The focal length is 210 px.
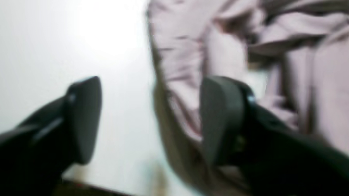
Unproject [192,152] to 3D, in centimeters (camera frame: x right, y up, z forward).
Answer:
(1.5, -4.8, 18.7)

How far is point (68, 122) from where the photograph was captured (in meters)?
0.074

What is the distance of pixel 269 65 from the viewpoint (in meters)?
0.241

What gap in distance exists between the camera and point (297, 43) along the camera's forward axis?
24.2 centimetres

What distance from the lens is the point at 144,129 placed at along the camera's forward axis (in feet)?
0.573

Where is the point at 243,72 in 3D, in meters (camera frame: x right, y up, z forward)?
(0.066, 0.025, 0.216)

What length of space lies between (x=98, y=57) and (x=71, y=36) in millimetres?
27

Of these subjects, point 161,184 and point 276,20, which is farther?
point 276,20

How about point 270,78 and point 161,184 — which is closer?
point 161,184

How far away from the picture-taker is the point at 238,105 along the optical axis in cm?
8.0

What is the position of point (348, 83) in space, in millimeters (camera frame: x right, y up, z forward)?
(188, 15, 246)

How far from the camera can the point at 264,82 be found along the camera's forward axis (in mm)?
234

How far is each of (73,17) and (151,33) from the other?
6.7 centimetres

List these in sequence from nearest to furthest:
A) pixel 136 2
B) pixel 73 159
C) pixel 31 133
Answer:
pixel 31 133
pixel 73 159
pixel 136 2

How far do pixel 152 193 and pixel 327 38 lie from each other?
0.245m

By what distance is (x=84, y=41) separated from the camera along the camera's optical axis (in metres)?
0.167

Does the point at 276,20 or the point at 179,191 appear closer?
the point at 179,191

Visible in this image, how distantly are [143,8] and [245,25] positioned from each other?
10.5 centimetres

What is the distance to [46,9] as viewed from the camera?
16.0cm

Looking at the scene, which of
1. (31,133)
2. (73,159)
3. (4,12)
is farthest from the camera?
(4,12)

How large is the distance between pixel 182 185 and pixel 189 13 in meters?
0.159

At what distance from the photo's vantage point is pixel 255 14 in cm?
22.3
